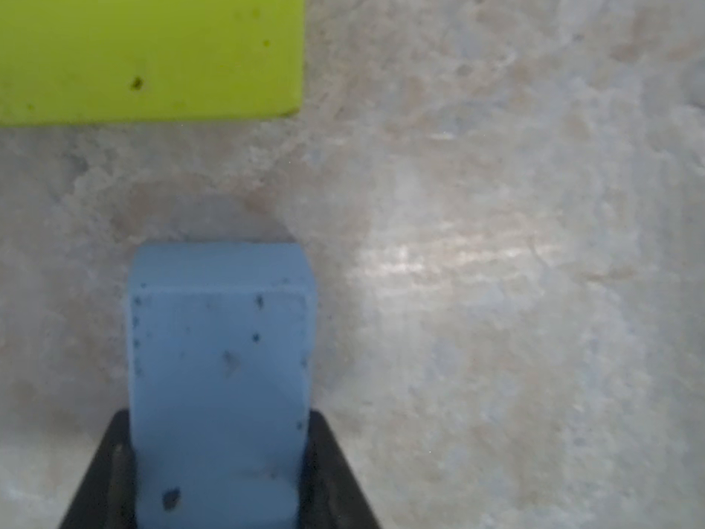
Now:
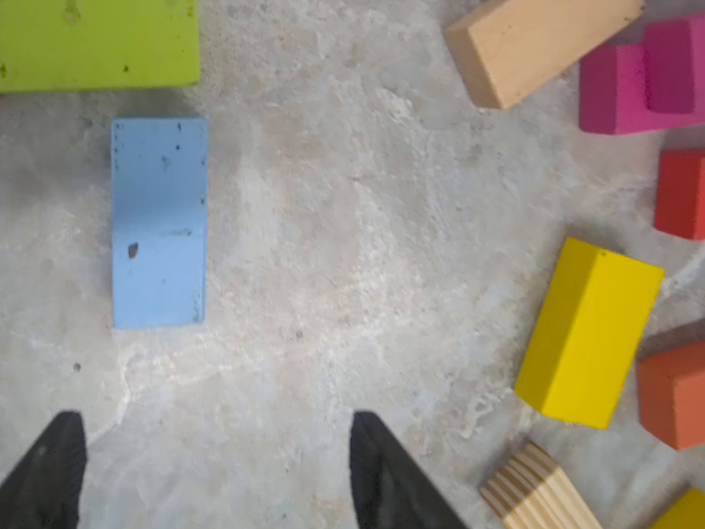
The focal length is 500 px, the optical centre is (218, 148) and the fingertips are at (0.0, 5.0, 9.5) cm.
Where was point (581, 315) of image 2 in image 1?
out of view
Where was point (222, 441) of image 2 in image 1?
out of view
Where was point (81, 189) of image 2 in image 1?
[73, 276]
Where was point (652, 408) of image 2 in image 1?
out of view
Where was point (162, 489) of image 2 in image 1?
out of view
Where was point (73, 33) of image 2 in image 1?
[20, 5]
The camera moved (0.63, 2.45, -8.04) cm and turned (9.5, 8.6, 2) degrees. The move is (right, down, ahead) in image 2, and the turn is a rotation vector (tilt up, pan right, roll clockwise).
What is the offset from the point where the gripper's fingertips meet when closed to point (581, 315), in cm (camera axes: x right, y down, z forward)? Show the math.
In image 1: out of view, so can't triangulate
Estimated depth ≈ 17.8 cm
Right of the camera ≈ 13.0 cm
Down from the camera ≈ 5.6 cm
From the fingertips = (right, down, depth) - fingertips = (13.0, 5.6, 17.8) - (0.0, 5.0, 9.5) = (13.0, 0.6, 8.3) cm
Between the fingers? no
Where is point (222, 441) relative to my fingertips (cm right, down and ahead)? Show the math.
In image 1: out of view, so can't triangulate
Estimated depth ≈ 17.8 cm
Right of the camera ≈ 0.2 cm
Down from the camera ≈ 9.8 cm
From the fingertips = (right, down, depth) - fingertips = (0.2, 9.8, 17.8) - (0.0, 5.0, 9.5) = (0.2, 4.8, 8.3) cm
Between the fingers? no
